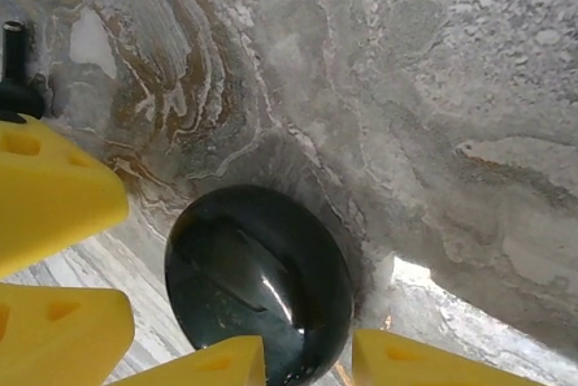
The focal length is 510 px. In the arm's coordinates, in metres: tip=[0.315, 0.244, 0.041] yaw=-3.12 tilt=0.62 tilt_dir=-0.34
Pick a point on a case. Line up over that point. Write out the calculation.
Case: pixel (257, 285)
Spot straight below the gripper: (337, 327)
Error right in the picture ≈ -0.016 m
Error up in the picture ≈ 0.008 m
Picture right, in the arm's axes = (cos(yaw), sin(yaw)) = (cos(-3.12), sin(-3.12)) = (-1.000, -0.022)
Picture up, in the arm's axes = (-sin(yaw), cos(yaw)) = (0.022, -1.000)
Move = error right × picture right + error up × picture up = -0.016 × (-1.000, -0.022) + 0.008 × (0.022, -1.000) = (0.016, -0.008) m
New position = tip + move = (0.315, 0.244) + (0.016, -0.008) = (0.331, 0.236) m
Distance to move = √(0.016² + (-0.008)²) = 0.018 m
Already lined up (within 0.02 m)? 0.018 < 0.02, so yes
